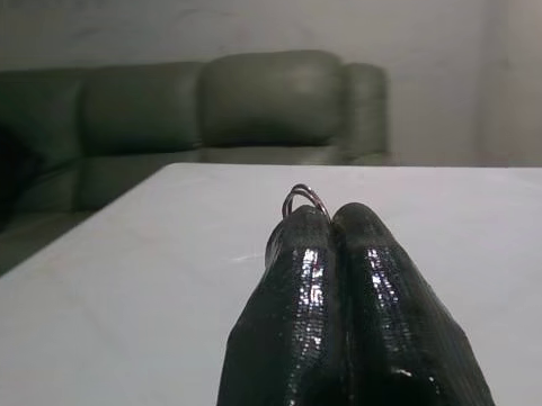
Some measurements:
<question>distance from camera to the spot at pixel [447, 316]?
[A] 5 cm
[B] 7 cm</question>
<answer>B</answer>
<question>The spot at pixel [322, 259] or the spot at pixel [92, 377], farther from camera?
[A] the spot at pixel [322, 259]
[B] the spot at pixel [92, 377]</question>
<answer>B</answer>
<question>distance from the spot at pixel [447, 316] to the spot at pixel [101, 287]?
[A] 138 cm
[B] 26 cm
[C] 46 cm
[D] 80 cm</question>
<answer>C</answer>
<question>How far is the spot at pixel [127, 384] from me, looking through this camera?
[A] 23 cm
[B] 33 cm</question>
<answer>B</answer>
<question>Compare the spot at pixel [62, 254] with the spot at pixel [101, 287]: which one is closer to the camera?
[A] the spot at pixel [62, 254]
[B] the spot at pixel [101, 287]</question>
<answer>B</answer>
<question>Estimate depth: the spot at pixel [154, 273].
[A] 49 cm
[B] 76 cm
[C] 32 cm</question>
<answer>A</answer>
